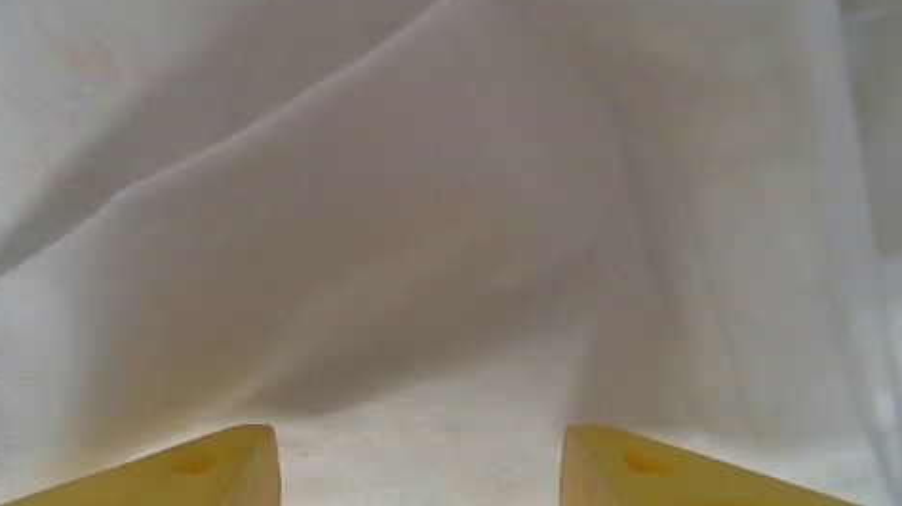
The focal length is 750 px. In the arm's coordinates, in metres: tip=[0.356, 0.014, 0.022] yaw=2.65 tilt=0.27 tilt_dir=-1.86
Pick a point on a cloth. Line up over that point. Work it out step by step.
Cloth: pixel (265, 78)
Going straight down, the gripper lands at: (424, 411)
Error right in the image ~ -0.021 m
Error up in the image ~ 0.048 m
Image right, in the arm's axes = (cos(yaw), sin(yaw)) = (cos(2.65), sin(2.65)) = (-0.882, 0.472)
Image up, in the arm's axes = (-sin(yaw), cos(yaw)) = (-0.472, -0.882)
Move = error right * image right + error up * image up = -0.021 * (-0.882, 0.472) + 0.048 * (-0.472, -0.882) = (-0.004, -0.052) m
New position = tip + move = (0.356, 0.014) + (-0.004, -0.052) = (0.352, -0.038) m
Length of the move = sqrt((-0.004)**2 + (-0.052)**2) = 0.052 m
Lined up before moving (within 0.02 m)? 0.052 >= 0.02, so no
